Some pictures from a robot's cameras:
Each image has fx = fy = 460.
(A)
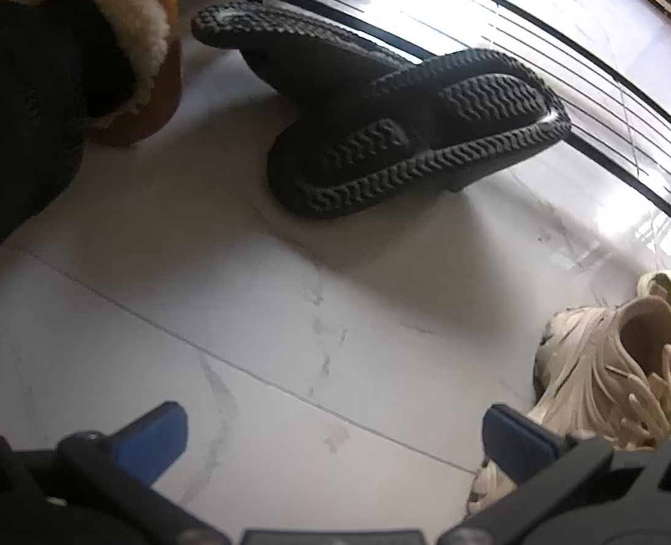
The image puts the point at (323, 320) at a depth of 313 millimetres.
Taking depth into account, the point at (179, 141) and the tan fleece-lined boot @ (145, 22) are 108 millimetres apart.
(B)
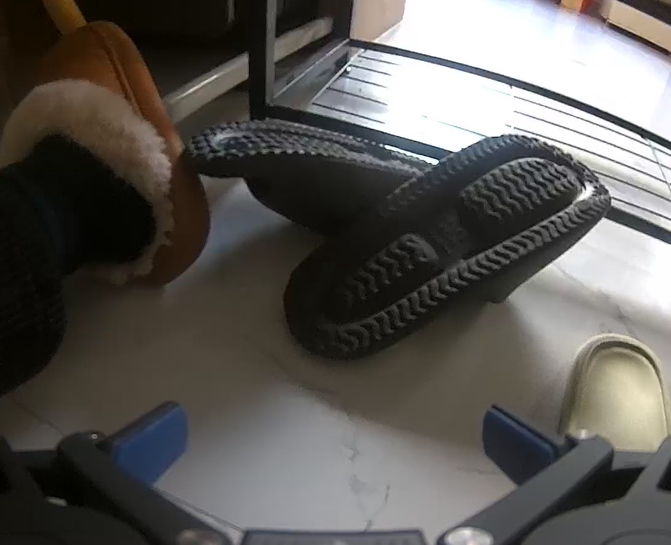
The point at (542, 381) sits 308 millimetres from the camera.
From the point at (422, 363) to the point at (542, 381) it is 94 millimetres.
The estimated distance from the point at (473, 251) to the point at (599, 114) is 482 millimetres.
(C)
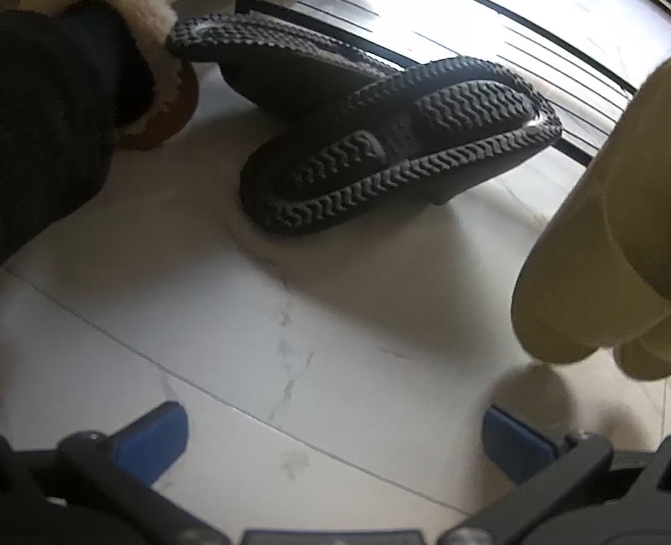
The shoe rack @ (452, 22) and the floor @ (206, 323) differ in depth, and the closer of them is the floor.
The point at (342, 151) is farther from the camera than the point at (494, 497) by 67 millimetres.
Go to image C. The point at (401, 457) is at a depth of 276 millimetres.
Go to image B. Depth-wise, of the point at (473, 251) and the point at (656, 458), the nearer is the point at (656, 458).
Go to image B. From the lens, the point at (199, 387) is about 281 millimetres away.
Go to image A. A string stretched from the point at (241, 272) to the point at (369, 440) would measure 143 millimetres.
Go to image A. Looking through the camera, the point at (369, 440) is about 280 millimetres away.
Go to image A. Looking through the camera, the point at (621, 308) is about 278 millimetres away.
